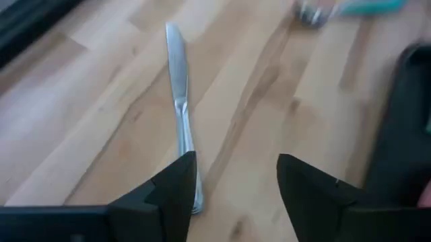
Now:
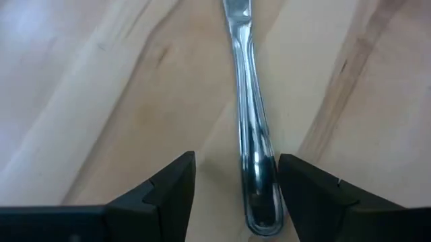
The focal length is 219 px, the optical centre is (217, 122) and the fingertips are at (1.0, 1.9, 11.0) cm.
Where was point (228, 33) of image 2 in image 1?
[175, 106]
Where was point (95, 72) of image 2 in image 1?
[95, 124]
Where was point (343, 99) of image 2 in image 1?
[234, 142]
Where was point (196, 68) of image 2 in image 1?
[156, 124]
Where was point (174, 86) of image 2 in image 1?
[143, 133]
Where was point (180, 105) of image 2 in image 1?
[145, 144]
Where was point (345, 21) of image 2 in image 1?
[235, 103]
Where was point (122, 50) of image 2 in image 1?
[113, 112]
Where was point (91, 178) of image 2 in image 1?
[85, 187]
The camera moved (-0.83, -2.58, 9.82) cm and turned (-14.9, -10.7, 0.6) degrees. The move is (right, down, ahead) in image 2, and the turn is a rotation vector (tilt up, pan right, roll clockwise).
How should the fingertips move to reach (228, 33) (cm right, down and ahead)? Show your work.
Match in image 1: (175, 106)
Lens distortion: small
Without the rotation = (175, 106) rotated by (14.9, 10.7, -0.6) degrees = (215, 47)
Shift in y = 47 - 33 = 14 px
Pixels from centre = 47 - 122 = -75 px
Depth = (focal length × move down - pixels from centre × move ahead) / shift = (219 × (-2.58) - (-75) × 9.82) / 14 = (-565.02 - (-736.5)) / 14 = 171.48 / 14 = 12.2 cm
Right of the camera = (x - centre x) × depth / focal length = (228 - 217) × 12.2 / 219 = 0.6 cm
Down from the camera = (y - centre y) × depth / focal length = (33 - 122) × 12.2 / 219 = -5.0 cm
Offset = (right, down, depth) - fingertips = (0.6, -5.0, 12.2) - (1.0, 1.9, 11.0) = (-0.4, -6.9, 1.2) cm
Would closing now pinch that exact spot? no
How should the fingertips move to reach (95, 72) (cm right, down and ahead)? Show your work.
Match in image 1: (95, 124)
Lens distortion: small
Without the rotation = (95, 124) rotated by (14.9, 10.7, -0.6) degrees = (141, 69)
Shift in x = 141 - 95 = 46 px
Pixels from centre = 141 - 217 = -76 px
Depth = (focal length × move right - pixels from centre × move ahead) / shift = (219 × (-0.83) - (-76) × 9.82) / 46 = (-181.77 - (-746.32)) / 46 = 564.55 / 46 = 12.3 cm
Right of the camera = (x - centre x) × depth / focal length = (95 - 217) × 12.3 / 219 = -6.9 cm
Down from the camera = (y - centre y) × depth / focal length = (72 - 122) × 12.3 / 219 = -2.8 cm
Offset = (right, down, depth) - fingertips = (-6.9, -2.8, 12.3) - (1.0, 1.9, 11.0) = (-7.9, -4.7, 1.3) cm
Would closing now pinch that exact spot? no
